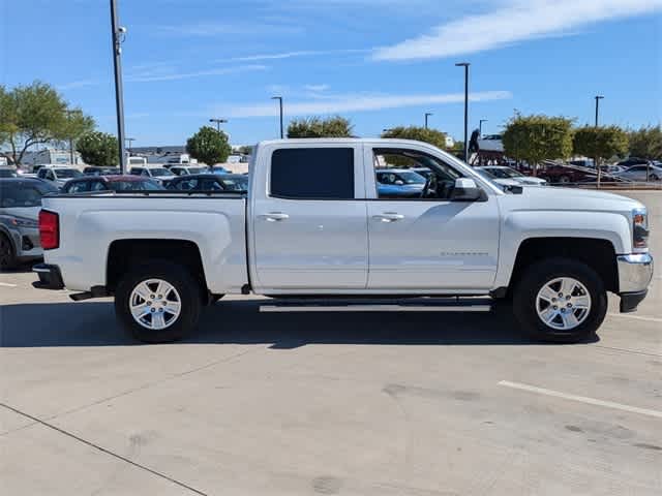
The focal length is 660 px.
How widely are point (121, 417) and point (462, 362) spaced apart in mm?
2875

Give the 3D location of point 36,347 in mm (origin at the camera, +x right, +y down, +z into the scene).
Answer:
(-2892, 981, 6457)

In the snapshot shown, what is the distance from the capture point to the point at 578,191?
255 inches

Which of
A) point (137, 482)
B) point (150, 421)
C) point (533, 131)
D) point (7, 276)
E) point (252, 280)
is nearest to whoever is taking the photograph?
point (137, 482)

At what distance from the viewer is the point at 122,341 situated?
6.64m

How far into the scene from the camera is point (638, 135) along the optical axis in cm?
5806

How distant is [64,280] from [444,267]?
3.68 m

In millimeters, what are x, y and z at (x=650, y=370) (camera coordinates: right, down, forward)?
(2679, 1029, 5516)

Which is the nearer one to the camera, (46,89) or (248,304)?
(248,304)

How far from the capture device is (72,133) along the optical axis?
54375 mm

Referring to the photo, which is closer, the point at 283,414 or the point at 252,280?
the point at 283,414

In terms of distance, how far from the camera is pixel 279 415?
4.59m

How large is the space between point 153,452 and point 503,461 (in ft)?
6.95

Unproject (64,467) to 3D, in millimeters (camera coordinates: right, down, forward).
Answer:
(-1569, 1295, 3871)

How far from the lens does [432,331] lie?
6859mm

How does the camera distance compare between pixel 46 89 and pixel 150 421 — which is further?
pixel 46 89

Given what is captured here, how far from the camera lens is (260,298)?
869cm

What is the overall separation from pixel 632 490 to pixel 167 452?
268 centimetres

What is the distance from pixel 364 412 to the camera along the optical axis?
4.62 m

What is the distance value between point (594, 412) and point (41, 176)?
29822mm

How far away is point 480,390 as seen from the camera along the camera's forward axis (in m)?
5.05

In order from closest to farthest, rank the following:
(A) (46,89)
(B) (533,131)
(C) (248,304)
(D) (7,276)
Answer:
(C) (248,304), (D) (7,276), (B) (533,131), (A) (46,89)

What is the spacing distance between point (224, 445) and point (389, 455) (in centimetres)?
103
